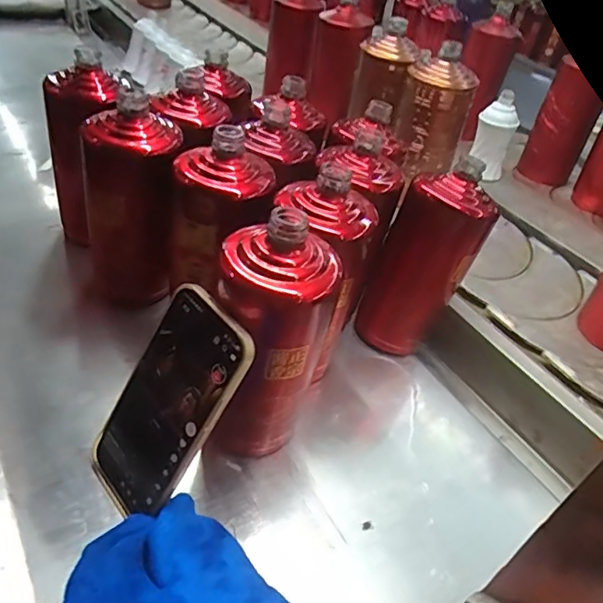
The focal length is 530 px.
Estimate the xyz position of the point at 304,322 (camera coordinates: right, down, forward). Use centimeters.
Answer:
(0.2, 1.3, 34.4)

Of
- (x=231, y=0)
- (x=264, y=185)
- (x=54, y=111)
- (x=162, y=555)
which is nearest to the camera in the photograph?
(x=162, y=555)

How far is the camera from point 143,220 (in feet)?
1.639

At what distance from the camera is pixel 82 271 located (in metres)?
0.567

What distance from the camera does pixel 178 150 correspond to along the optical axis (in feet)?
1.475

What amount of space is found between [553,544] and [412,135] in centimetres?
51.3

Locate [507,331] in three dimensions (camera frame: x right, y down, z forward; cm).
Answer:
(21.3, 3.1, 55.3)

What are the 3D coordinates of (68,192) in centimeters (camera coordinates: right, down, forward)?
(-26.6, -12.4, 60.8)

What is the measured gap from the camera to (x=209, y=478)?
416 millimetres

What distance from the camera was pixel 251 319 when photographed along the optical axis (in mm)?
348

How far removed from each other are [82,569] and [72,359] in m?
0.206

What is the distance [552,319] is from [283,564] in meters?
0.384

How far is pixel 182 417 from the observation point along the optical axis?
350mm

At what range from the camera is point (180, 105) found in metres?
0.510

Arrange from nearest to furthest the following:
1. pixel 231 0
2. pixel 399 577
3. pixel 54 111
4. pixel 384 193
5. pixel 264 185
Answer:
pixel 399 577
pixel 264 185
pixel 384 193
pixel 54 111
pixel 231 0

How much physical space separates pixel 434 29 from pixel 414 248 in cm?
55.4

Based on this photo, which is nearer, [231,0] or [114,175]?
[114,175]

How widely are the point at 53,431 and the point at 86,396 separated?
0.142ft

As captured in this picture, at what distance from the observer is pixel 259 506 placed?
1.311 feet

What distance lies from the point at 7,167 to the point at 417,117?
1.009 metres

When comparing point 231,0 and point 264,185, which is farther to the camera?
point 231,0

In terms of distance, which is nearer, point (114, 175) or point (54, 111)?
point (114, 175)

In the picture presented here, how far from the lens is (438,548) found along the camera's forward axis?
0.394 m
